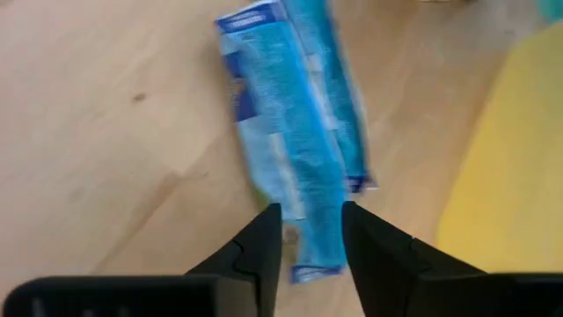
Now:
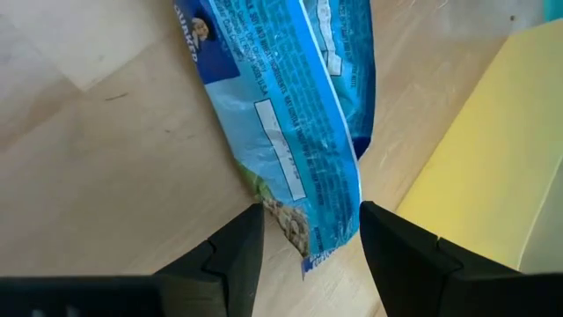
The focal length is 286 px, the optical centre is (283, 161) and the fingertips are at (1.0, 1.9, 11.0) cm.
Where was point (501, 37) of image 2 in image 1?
[503, 51]
